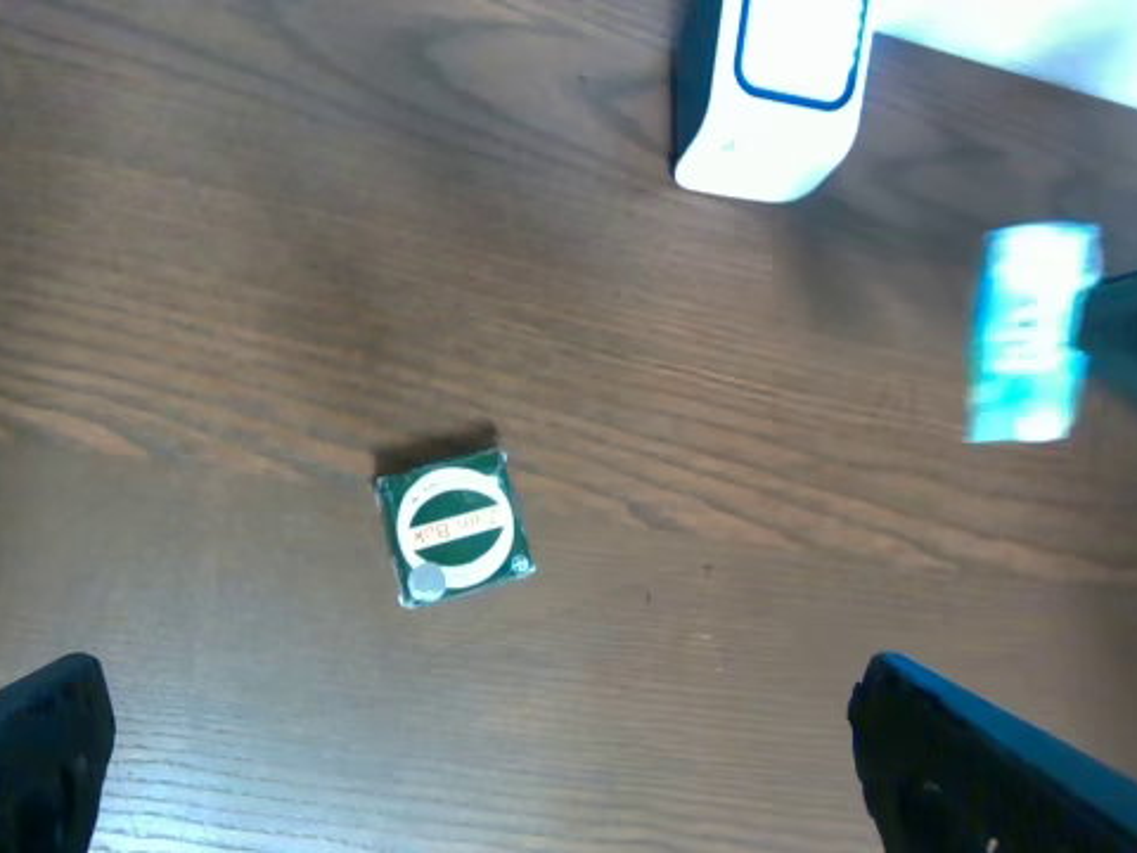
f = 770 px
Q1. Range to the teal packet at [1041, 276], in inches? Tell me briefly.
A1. From the lens, the teal packet at [1041, 276] is about 10.8in away.

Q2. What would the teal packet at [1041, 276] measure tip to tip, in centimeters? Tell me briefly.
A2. The physical length of the teal packet at [1041, 276] comes to roughly 7.9cm.

